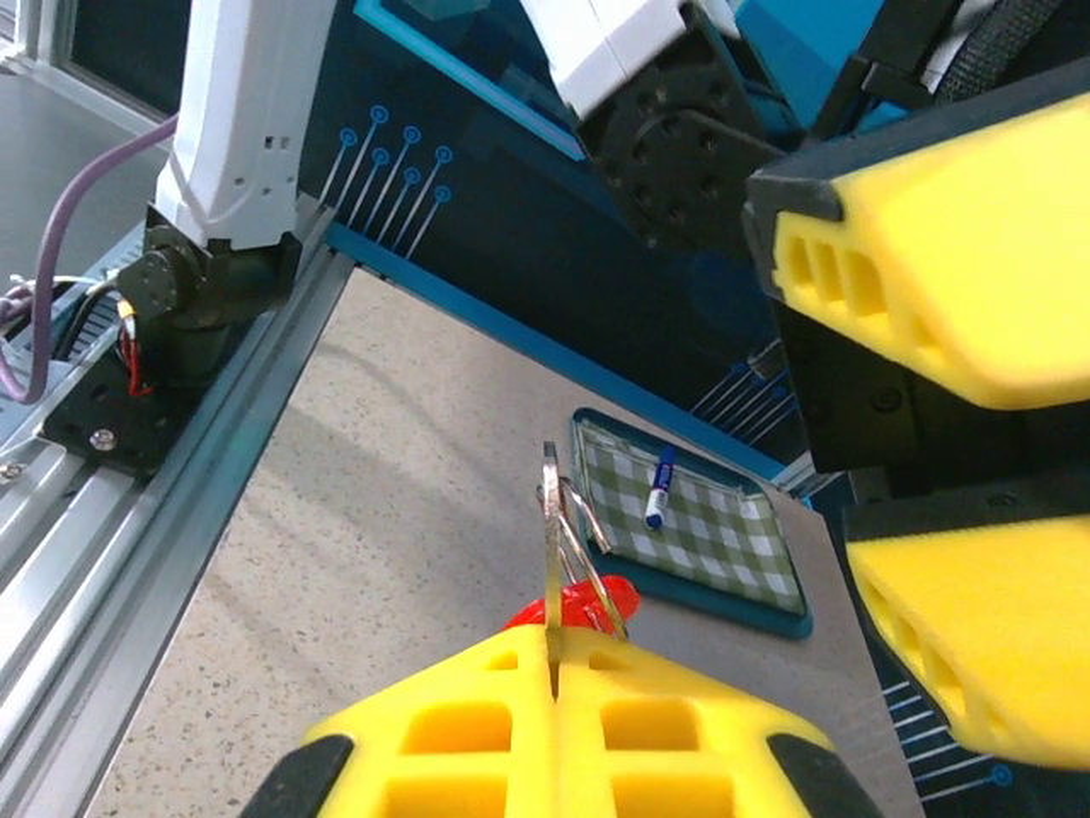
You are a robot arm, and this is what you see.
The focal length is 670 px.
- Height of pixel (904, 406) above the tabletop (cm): 37.3
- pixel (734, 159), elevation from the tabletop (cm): 37.5
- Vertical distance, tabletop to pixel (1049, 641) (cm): 37.6
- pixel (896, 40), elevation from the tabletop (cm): 42.6
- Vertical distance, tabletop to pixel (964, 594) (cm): 36.8
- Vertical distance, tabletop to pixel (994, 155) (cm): 41.6
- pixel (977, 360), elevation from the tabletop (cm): 40.1
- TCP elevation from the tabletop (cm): 33.9
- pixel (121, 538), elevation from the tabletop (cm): 0.0
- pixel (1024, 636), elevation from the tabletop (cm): 37.4
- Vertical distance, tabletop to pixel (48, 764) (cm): 0.0
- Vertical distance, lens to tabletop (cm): 41.3
